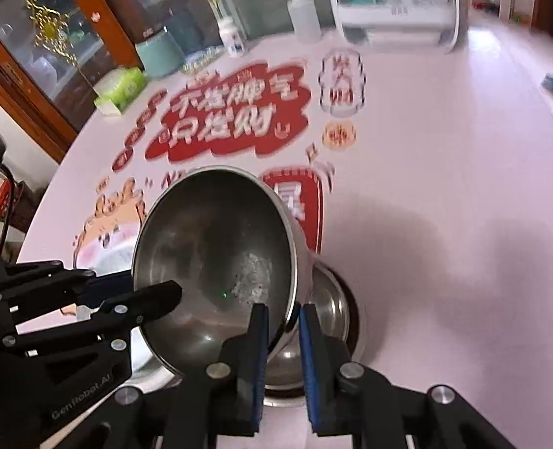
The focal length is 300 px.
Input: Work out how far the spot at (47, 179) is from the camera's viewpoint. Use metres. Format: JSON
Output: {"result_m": 1.440}
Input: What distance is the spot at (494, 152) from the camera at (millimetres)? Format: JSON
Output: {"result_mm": 343}
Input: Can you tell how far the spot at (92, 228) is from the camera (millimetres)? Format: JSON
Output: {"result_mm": 491}
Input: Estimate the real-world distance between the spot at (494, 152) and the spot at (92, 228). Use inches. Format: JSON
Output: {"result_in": 27.2}
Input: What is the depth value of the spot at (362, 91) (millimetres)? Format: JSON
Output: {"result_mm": 469}
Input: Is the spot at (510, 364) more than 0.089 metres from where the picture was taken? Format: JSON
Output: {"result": true}
